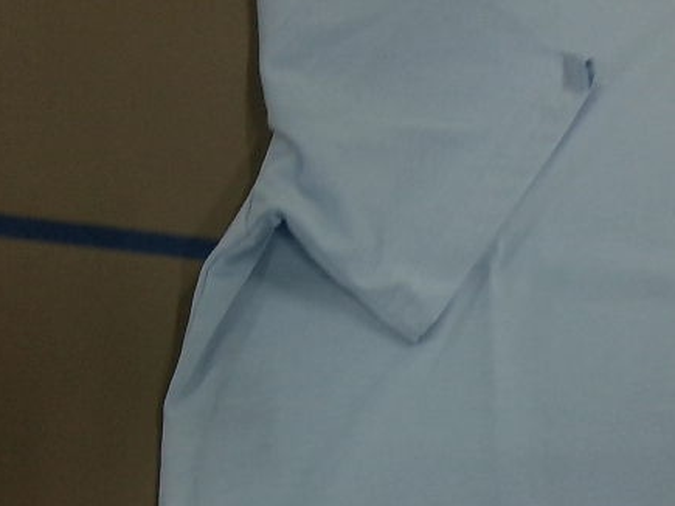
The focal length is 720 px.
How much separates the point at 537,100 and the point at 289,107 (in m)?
0.12

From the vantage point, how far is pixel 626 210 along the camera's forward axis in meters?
0.34

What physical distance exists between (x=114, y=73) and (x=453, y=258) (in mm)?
166

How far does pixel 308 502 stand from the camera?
0.27 metres

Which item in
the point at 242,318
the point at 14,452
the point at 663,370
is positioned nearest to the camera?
the point at 14,452

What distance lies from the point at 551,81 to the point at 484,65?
35 mm

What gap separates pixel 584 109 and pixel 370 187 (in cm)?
12.3

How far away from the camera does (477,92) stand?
35.0 cm

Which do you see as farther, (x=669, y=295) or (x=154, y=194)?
(x=669, y=295)

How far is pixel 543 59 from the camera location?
365 millimetres

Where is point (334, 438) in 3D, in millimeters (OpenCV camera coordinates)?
(-1, 73, 282)

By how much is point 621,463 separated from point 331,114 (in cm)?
19.9

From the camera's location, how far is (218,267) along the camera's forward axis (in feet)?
0.97

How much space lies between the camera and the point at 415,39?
355mm

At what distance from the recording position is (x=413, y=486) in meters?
0.28

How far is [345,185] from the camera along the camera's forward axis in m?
0.32

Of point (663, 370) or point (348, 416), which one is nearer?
point (348, 416)

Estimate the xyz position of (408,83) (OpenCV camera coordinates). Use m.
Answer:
(0.034, -0.080, 0.346)

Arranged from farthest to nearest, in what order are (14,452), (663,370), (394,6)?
(394,6)
(663,370)
(14,452)

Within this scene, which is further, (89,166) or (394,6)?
(394,6)

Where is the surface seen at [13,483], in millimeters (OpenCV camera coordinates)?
(-114, 81, 258)

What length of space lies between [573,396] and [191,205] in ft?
0.60

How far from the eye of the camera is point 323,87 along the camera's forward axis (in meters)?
0.34
